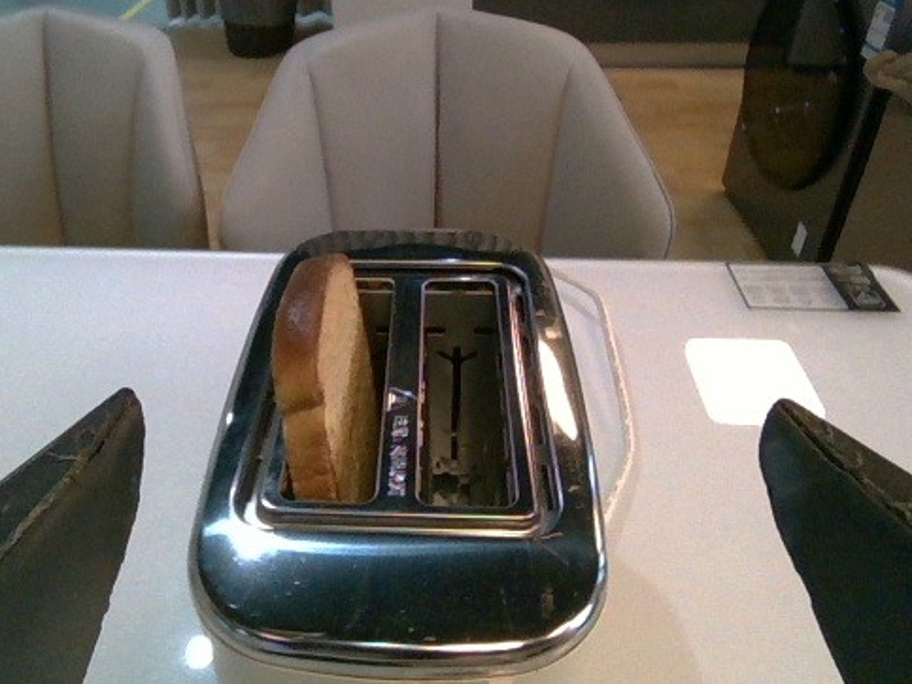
[request] What left/right and up/down correction puts the toaster at (399, 548) dead ahead of the jaws (metres)?
[reply] left: 0.005 metres, then down: 0.154 metres
[request] Check whether the bread at (323, 378) lies right of the TCP.
[reply] no
[request] Along the gripper's pointing direction, how far is the fingertip plane from the bread at (323, 378) (metres)?
[reply] about 0.156 metres
[request] What distance is the toaster at (399, 548) from the camera at (metres)?
[reply] about 0.265 metres
